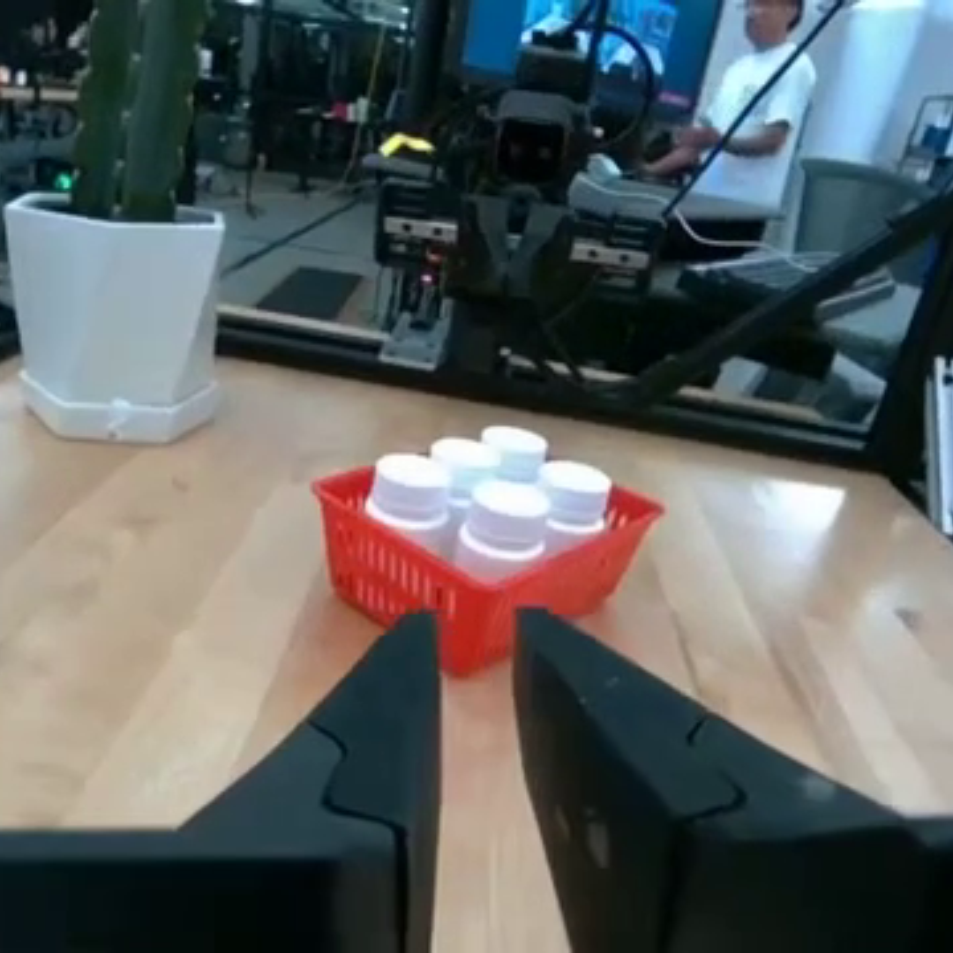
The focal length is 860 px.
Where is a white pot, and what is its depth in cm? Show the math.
Location: (109, 276)
Edge pixels: (105, 437), (115, 223)
Size in pixels = √((115 − 105)² + (437 − 223)²) = 214 px
Real size ≈ 13.5 cm
Distance = focal length × real size ÷ size in pixels = 860 × 13.5 ÷ 214 = 54.3 cm
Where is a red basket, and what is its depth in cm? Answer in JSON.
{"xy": [393, 578], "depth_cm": 38.5}
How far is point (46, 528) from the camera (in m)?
0.449
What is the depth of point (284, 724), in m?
0.339
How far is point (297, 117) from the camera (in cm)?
467.6
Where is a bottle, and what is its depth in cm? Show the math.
Location: (499, 544)
Edge pixels: (461, 527), (543, 536)
Size in pixels = √((543 − 461)² + (536 − 527)²) = 82 px
Real size ≈ 3.6 cm
Distance = focal length × real size ÷ size in pixels = 860 × 3.6 ÷ 82 = 37.8 cm
